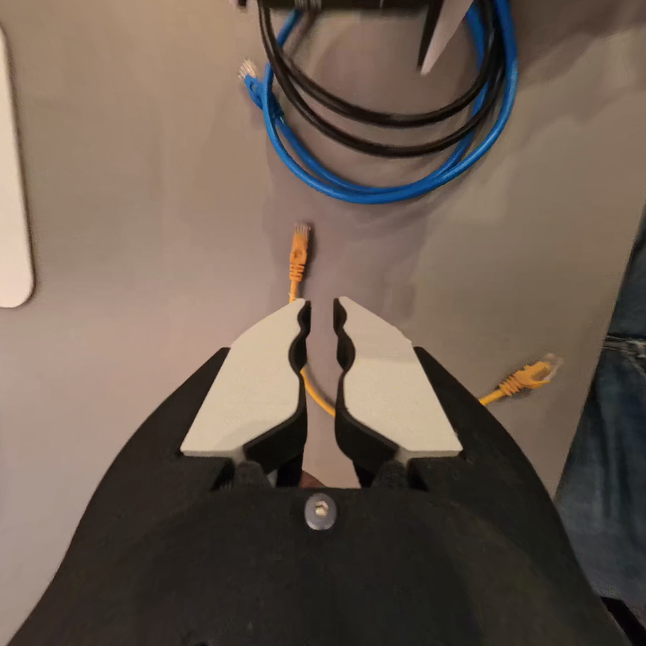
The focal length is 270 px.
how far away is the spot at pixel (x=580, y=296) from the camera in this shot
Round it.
19 centimetres
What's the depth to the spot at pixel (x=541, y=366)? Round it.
19 centimetres
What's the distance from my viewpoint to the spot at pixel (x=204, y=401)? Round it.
7 centimetres
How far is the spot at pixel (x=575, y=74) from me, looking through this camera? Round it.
16 centimetres
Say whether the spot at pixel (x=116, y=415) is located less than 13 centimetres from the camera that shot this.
No
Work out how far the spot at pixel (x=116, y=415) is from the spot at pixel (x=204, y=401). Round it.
25 centimetres
